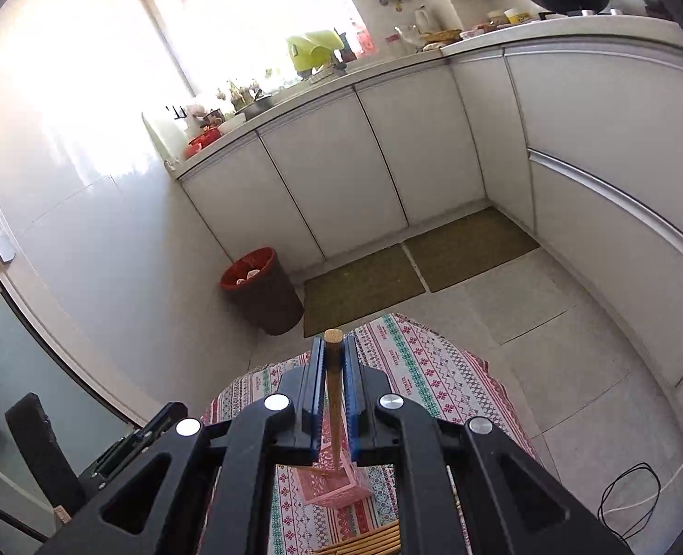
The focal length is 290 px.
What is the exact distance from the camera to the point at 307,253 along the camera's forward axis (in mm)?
1268

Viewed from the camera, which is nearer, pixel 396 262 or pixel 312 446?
pixel 312 446

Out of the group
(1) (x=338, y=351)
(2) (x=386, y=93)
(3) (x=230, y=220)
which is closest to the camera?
(1) (x=338, y=351)

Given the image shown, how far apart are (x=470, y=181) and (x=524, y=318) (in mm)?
661

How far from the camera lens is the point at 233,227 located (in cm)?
115.9

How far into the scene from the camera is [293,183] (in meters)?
1.078

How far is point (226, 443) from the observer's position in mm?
66

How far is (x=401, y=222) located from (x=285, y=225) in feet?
1.633

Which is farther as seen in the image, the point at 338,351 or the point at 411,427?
the point at 338,351

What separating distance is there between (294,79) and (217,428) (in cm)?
169.9

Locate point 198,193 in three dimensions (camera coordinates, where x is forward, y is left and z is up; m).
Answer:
(1.054, 0.595, 0.352)

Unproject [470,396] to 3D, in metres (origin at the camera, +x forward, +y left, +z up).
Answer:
(0.404, -0.210, -0.192)

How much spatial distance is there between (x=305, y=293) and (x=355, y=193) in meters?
0.502

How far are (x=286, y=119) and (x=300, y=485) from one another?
3.509ft

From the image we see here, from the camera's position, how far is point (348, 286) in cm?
121.4

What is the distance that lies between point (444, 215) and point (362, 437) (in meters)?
1.269

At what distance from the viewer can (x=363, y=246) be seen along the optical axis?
1.274 m

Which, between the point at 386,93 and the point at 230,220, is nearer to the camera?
the point at 386,93

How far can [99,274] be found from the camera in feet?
1.749

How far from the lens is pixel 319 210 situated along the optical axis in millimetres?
1153

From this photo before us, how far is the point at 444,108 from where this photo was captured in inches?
36.52

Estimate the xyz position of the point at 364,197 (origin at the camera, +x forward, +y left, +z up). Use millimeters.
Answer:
(1134, -96, 325)

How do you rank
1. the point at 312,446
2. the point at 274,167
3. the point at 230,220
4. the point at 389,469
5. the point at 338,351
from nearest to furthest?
the point at 312,446 → the point at 338,351 → the point at 389,469 → the point at 274,167 → the point at 230,220
